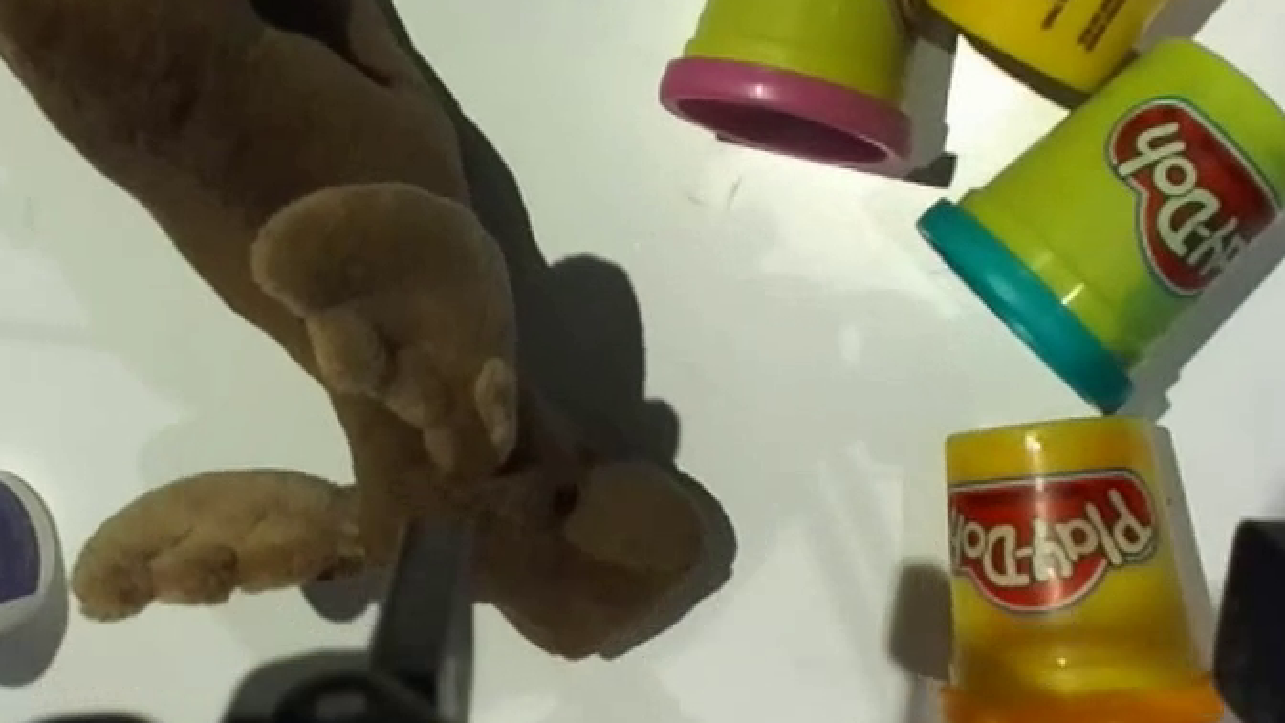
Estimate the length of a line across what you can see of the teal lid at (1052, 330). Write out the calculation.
Actual size ≈ 4.8 cm
Edges: (930, 208), (1124, 402)
Size in pixels = √((1124 − 930)² + (402 − 208)²) = 274 px
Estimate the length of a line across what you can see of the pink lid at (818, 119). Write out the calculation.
Actual size ≈ 4.8 cm
Edges: (660, 84), (908, 140)
Size in pixels = √((908 − 660)² + (140 − 84)²) = 254 px
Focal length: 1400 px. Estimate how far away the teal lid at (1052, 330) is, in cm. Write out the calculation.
Distance from the camera = focal length × actual size ÷ size in pixels = 1400 × 4.8 ÷ 274 = 24.5 cm
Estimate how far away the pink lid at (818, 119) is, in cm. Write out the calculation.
Distance from the camera = focal length × actual size ÷ size in pixels = 1400 × 4.8 ÷ 254 = 26.5 cm
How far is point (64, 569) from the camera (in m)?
0.388
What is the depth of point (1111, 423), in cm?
25.3
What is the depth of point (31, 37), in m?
0.258
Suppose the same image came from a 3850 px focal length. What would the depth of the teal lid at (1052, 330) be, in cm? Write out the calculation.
Distance from the camera = focal length × actual size ÷ size in pixels = 3850 × 4.8 ÷ 274 = 67.4 cm
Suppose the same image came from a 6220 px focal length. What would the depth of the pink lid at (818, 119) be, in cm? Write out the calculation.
Distance from the camera = focal length × actual size ÷ size in pixels = 6220 × 4.8 ÷ 254 = 117.5 cm
